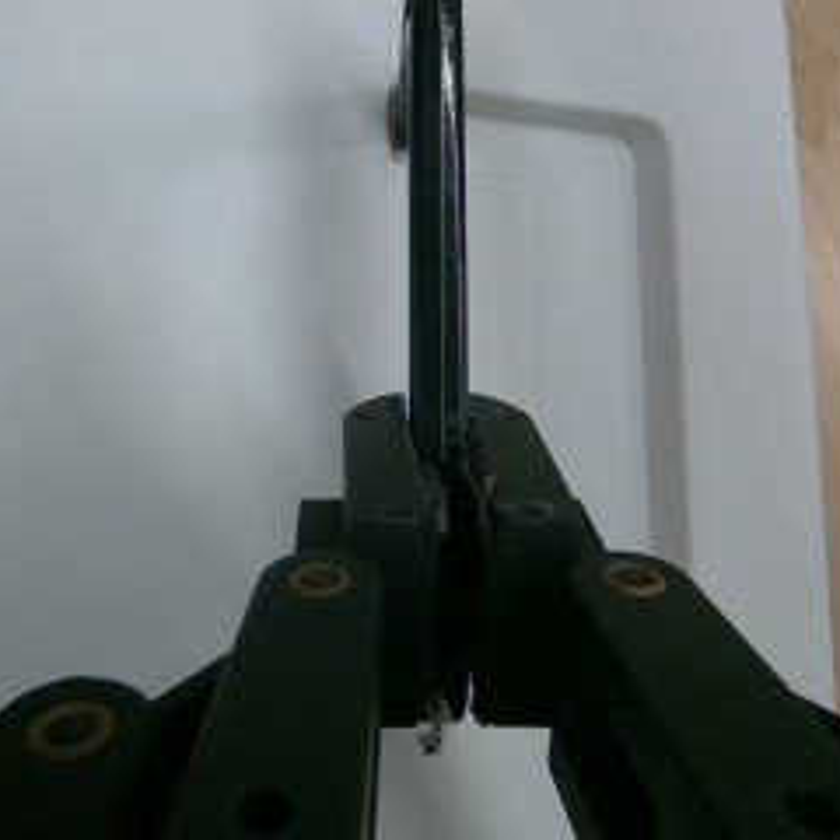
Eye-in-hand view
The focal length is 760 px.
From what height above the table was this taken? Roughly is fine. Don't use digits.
seventeen centimetres
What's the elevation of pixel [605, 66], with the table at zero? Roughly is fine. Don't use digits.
three centimetres
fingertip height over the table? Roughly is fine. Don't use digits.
seven centimetres
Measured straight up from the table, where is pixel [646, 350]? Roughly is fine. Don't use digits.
two centimetres
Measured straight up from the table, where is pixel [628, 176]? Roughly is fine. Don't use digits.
two centimetres
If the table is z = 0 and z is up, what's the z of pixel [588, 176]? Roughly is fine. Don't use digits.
two centimetres
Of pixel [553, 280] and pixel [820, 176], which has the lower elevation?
pixel [820, 176]
